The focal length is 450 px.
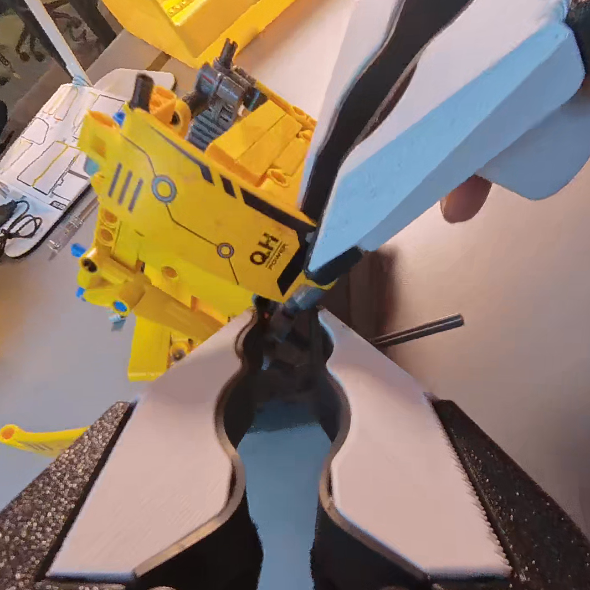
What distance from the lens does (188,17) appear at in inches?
14.45

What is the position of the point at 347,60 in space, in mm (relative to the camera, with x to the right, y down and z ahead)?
(12, -53, 116)

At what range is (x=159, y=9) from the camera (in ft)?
1.18

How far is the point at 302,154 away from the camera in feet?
0.52

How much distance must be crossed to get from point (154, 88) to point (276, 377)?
9.2 cm

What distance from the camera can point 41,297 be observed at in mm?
348

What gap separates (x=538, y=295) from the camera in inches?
6.87

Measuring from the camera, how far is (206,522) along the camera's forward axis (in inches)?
2.56

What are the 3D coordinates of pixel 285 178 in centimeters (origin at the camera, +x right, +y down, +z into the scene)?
(-0.4, -3.3, 14.4)

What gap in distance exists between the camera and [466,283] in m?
0.19

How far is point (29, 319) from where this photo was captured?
1.109ft

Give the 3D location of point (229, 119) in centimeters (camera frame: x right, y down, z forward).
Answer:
(-2.5, -6.1, 17.5)

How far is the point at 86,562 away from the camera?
59 millimetres
